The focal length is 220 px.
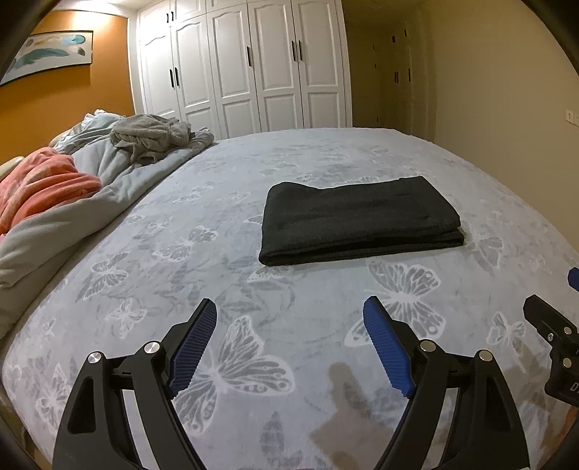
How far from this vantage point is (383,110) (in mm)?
3195

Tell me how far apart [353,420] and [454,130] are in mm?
2580

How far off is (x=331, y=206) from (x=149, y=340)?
0.310m

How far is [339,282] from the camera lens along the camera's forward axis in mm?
247

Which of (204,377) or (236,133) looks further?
(236,133)

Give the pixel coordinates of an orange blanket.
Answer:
(39, 180)

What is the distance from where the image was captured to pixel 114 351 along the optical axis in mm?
174

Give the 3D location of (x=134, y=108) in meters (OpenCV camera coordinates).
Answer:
(-1.560, -1.343, 1.525)

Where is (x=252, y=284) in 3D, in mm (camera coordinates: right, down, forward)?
(-46, 49, 258)

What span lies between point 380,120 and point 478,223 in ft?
12.612

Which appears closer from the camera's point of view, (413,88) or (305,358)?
(305,358)

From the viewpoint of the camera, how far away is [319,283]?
249mm

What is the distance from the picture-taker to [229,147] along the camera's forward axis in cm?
104.7

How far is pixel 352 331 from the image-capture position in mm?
193

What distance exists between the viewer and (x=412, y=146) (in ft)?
2.651

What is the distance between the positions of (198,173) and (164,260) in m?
0.500

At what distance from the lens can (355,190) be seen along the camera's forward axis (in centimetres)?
38.2

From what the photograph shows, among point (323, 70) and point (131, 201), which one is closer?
point (131, 201)
